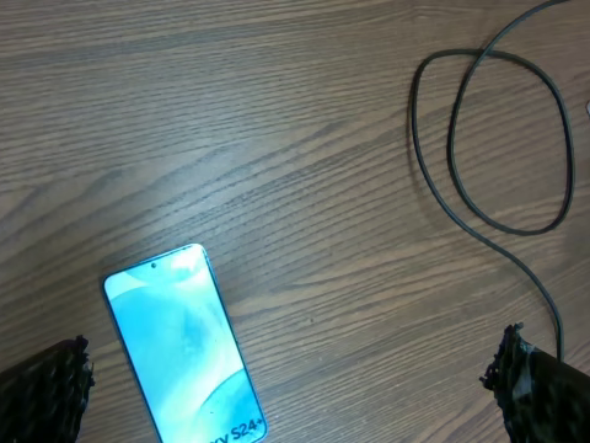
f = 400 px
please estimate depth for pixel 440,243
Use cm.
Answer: 37.6
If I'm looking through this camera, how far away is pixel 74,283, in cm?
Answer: 26.9
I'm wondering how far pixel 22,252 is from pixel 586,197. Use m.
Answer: 0.538
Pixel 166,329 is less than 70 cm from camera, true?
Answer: Yep.
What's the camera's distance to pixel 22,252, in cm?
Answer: 26.0
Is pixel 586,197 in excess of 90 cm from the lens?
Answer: Nope.
